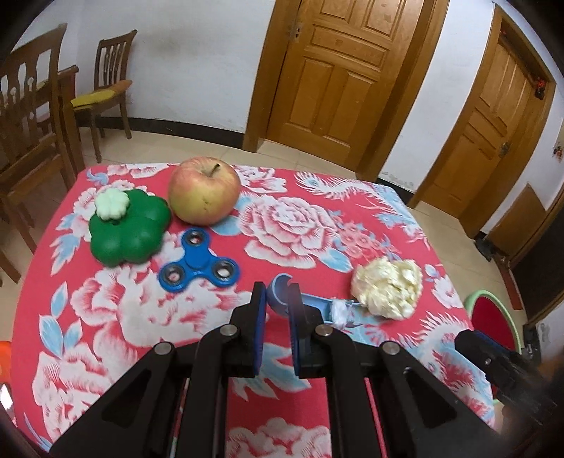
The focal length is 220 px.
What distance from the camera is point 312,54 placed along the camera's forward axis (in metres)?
1.11

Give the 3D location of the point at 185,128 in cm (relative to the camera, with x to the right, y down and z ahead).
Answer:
(-70.7, -79.6, 139.5)

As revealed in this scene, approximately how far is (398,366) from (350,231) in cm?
22.4

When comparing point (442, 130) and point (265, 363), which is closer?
point (265, 363)

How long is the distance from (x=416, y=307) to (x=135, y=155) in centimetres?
166.1

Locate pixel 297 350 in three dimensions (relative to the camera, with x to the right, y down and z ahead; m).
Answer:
(0.007, 0.043, 0.072)

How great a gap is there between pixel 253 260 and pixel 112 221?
0.478 ft

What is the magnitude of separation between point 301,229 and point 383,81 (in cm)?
150.6

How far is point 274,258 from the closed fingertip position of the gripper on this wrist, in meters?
0.08

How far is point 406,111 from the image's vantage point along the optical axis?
1.02 meters

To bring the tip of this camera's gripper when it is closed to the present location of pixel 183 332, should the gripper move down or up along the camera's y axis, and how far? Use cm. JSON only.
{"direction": "down", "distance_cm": 4.2}

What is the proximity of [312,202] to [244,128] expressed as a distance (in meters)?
1.30

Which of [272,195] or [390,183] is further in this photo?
[390,183]

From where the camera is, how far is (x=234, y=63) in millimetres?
1026

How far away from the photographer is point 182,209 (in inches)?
7.24

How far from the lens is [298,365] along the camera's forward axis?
0.214ft

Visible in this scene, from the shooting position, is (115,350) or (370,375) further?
(115,350)

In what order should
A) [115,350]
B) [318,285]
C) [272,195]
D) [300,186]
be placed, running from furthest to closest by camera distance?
[300,186]
[272,195]
[318,285]
[115,350]

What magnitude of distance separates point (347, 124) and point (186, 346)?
65.86 inches

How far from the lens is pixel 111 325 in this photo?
0.414 feet

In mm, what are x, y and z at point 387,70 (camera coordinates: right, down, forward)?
(736, -1108, 1023)

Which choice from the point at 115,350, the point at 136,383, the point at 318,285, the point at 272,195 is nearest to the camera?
the point at 136,383

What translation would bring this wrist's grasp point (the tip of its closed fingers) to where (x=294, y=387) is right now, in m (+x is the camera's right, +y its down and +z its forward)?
(0.012, 0.082, 0.003)

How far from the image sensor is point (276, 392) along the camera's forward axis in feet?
0.42

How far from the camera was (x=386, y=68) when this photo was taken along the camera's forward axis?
1.02m

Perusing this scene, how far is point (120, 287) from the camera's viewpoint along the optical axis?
0.494 feet

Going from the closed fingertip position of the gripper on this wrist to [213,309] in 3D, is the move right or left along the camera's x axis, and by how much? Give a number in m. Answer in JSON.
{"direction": "left", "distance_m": 0.053}
